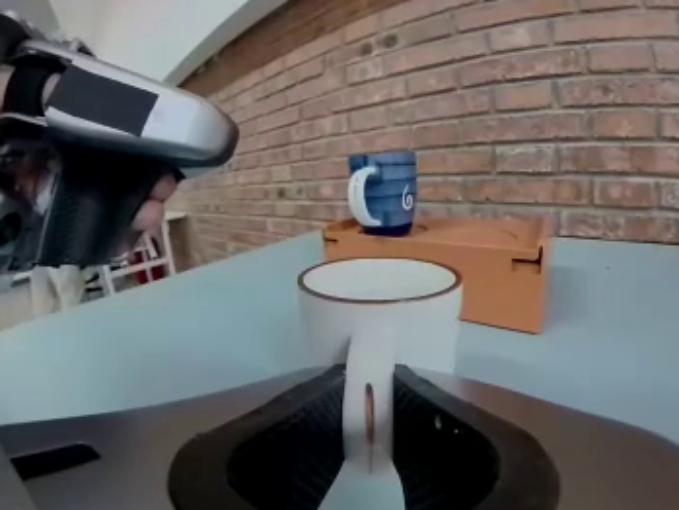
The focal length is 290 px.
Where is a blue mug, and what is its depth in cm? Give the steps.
Pixel: (380, 195)
Edges: (383, 152), (383, 234)
Apparent size = 234 - 152 = 82 px
Physical size ≈ 8.6 cm
Depth = focal length * physical size / apparent size = 290 * 8.6 / 82 = 30.4 cm
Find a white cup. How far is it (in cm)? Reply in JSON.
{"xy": [380, 312], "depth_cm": 11.4}
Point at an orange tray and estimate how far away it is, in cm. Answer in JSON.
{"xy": [483, 269], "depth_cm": 24.0}
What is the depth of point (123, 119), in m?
0.09
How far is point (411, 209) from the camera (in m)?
0.32
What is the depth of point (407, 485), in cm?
8.5
